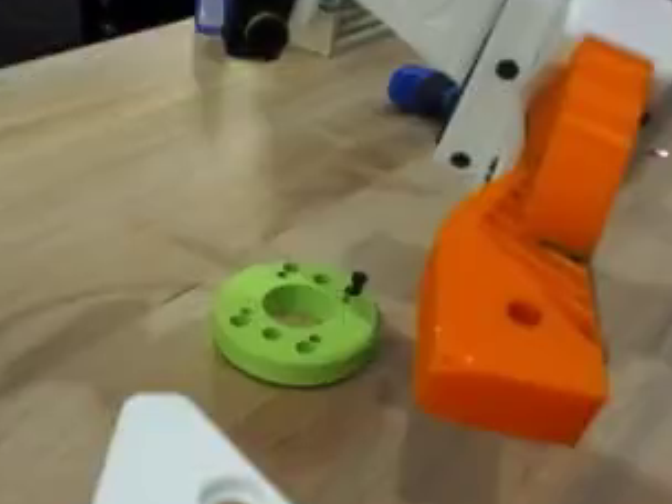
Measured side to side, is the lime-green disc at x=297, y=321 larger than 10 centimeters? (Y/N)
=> N
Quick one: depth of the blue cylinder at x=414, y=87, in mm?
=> Approximately 672 millimeters.
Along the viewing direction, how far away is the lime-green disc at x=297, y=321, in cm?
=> Roughly 44.4 centimeters.
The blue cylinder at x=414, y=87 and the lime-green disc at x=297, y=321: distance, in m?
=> Around 0.311 meters.
